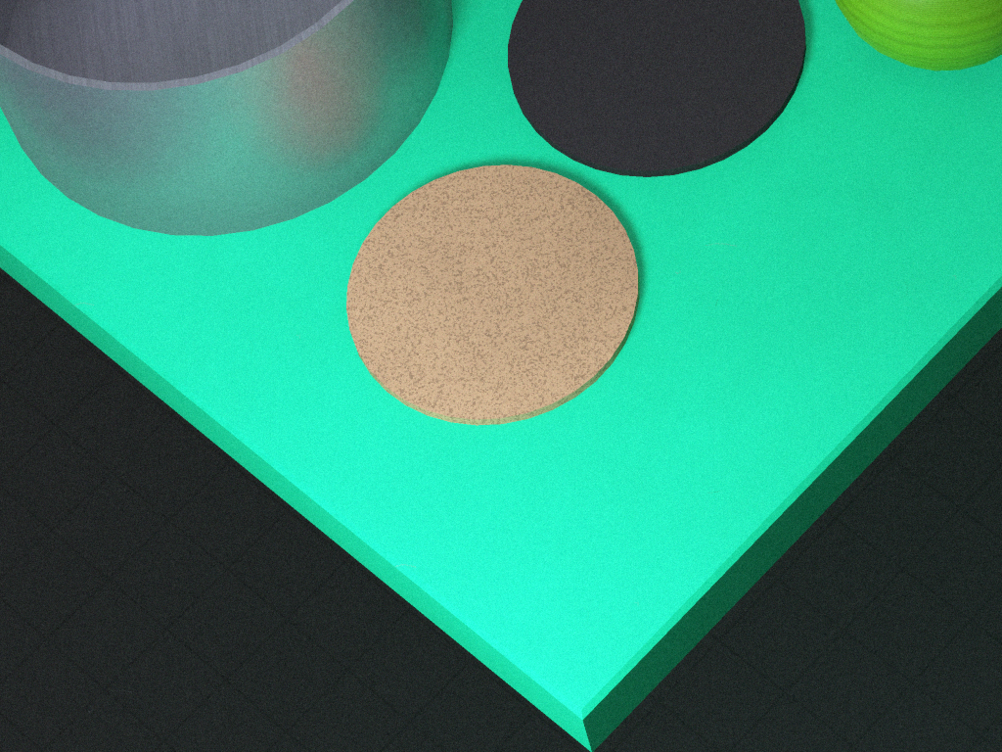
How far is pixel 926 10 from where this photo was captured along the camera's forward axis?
124.3 centimetres

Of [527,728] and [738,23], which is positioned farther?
[527,728]

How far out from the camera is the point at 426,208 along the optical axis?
1.29 meters

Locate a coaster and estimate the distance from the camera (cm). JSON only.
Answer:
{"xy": [492, 295], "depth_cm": 127.1}

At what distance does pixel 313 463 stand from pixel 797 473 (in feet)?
0.53

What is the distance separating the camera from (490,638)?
1.21m

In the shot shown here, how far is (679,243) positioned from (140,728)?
92.3 cm

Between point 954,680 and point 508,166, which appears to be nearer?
point 508,166

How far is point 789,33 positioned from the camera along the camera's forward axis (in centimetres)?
130.6

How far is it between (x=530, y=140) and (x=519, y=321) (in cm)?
7.5

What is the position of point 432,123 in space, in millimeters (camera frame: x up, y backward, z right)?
(88, -1313, -24)

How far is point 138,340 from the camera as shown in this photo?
1286 millimetres

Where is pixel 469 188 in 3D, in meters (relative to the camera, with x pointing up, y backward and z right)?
(0.064, -1.293, -0.011)

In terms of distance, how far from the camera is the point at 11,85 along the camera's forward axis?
1256mm

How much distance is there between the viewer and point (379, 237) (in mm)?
1288

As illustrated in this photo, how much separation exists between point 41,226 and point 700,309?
236 millimetres

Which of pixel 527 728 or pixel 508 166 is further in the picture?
pixel 527 728

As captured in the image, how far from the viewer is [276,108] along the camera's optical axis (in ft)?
4.08
